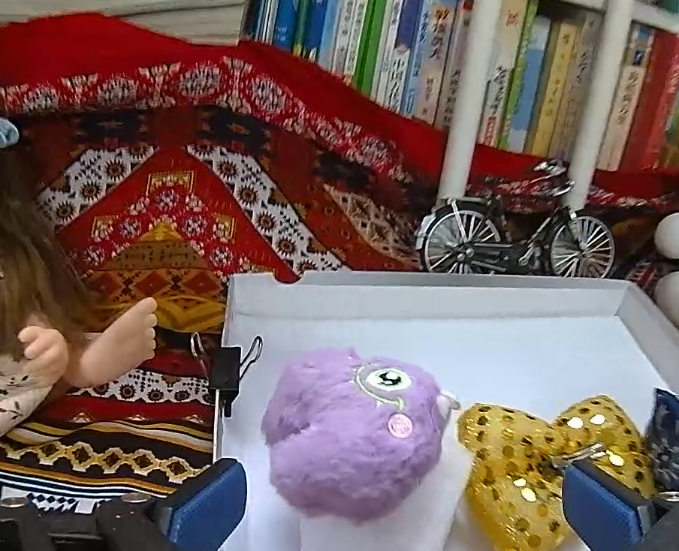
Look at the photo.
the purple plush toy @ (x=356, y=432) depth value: 0.186 m.
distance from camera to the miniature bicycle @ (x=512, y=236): 0.429 m.
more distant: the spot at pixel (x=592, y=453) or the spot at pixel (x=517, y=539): The spot at pixel (x=592, y=453).
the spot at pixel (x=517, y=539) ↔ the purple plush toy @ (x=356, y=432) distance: 0.092 m.
